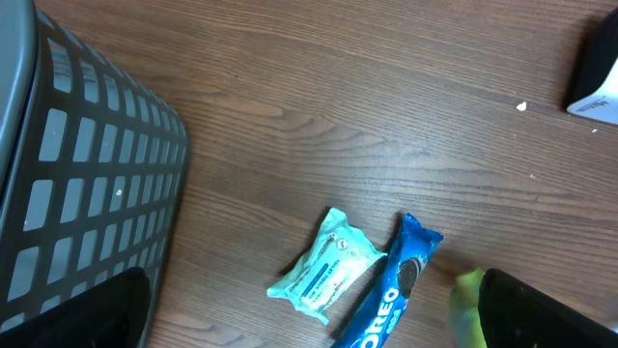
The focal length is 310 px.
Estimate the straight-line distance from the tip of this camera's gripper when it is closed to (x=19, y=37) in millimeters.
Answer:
165

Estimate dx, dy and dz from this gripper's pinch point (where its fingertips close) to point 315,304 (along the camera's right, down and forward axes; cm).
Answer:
(0.6, 11.2, 25.5)

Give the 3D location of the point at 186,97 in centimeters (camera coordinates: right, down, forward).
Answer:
(-15.7, -9.8, 39.5)

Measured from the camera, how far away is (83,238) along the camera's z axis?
20.6 centimetres

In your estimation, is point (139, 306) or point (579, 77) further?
point (579, 77)

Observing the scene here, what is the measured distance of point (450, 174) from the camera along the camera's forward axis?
38.5cm

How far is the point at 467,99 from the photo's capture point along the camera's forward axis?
1.256 ft

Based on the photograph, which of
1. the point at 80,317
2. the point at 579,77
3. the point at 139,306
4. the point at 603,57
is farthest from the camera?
the point at 579,77

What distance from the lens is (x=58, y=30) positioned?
0.170m

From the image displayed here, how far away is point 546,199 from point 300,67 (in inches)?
13.50

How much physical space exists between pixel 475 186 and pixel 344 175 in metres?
0.162

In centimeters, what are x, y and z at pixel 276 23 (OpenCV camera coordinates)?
(-4.3, -18.9, 39.1)

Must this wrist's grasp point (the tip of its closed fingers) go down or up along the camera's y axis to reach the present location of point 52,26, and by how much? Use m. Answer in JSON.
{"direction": "up", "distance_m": 0.113}

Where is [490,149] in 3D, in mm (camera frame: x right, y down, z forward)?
(220, -32, 382)

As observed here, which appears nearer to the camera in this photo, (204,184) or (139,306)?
(139,306)

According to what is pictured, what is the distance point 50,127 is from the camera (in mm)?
159

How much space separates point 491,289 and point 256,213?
33.0 centimetres

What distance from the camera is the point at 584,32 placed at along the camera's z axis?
1.237 feet

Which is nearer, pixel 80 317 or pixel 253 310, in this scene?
pixel 80 317

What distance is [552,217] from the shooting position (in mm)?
380

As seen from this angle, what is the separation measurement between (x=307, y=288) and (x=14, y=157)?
28.4 cm

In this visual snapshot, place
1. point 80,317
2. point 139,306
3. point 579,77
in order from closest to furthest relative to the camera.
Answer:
point 80,317 → point 139,306 → point 579,77

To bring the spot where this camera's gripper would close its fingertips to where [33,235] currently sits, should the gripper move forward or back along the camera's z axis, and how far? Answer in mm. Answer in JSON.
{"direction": "forward", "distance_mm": 69}

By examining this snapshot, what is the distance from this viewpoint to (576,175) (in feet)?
1.243

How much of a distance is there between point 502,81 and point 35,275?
0.472 m

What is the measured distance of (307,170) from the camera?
0.391 meters

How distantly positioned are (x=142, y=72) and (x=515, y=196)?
492 mm
